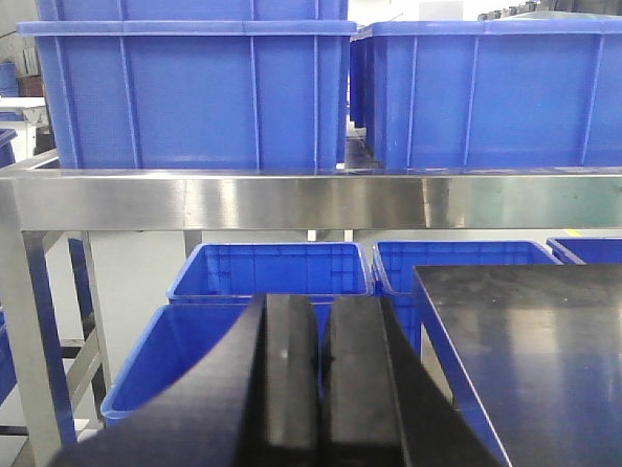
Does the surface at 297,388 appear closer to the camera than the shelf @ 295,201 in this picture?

Yes

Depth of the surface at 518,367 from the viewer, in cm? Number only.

41.6

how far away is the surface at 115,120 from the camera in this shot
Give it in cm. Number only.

56.9

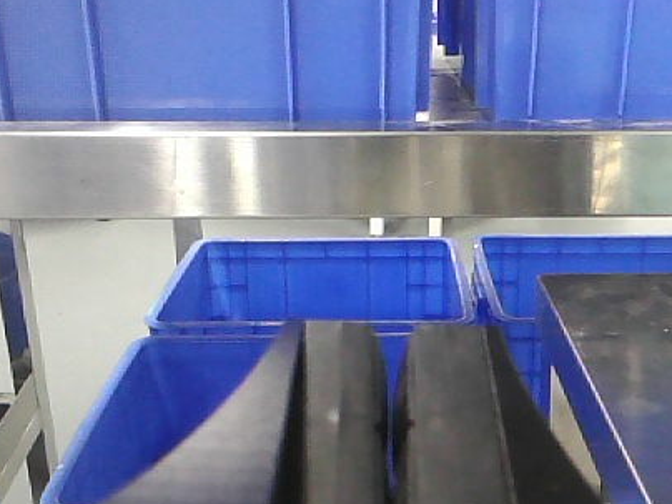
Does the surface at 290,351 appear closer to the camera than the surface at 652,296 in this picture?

Yes

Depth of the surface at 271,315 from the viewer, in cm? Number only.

134.2

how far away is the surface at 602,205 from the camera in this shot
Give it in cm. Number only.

55.3

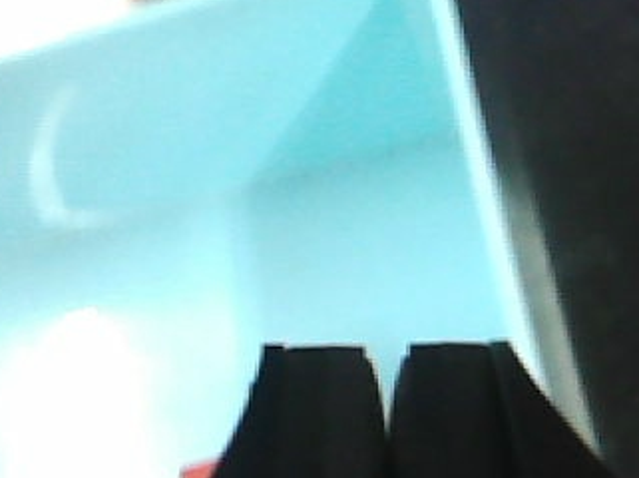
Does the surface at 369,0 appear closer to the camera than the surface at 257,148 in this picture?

Yes

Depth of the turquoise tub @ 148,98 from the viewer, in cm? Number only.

29.5

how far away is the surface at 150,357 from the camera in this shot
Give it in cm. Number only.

33.7

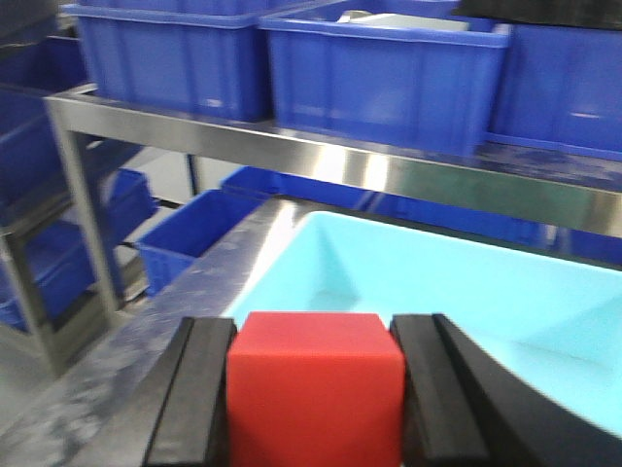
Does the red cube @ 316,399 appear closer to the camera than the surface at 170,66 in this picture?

Yes

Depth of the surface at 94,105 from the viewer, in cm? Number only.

80.7

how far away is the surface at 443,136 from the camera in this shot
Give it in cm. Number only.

67.7

